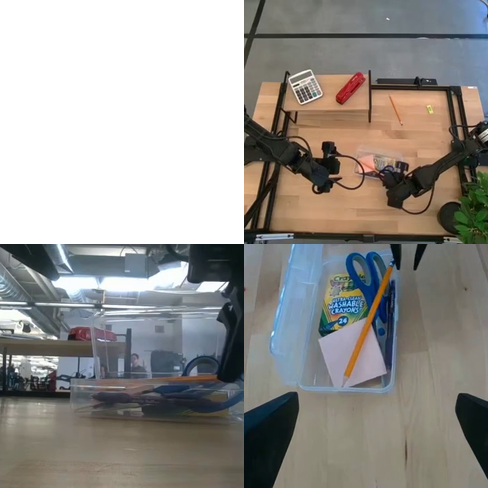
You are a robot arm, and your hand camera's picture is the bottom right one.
am I lined up on the scissors near (367, 272) to within 0.03 m
Answer: no
am I lined up on the pencil near (369, 320) to within 0.03 m
Answer: yes
Does the TCP fall short of the scissors near (367, 272) after 0.54 m along its heading?
Answer: no
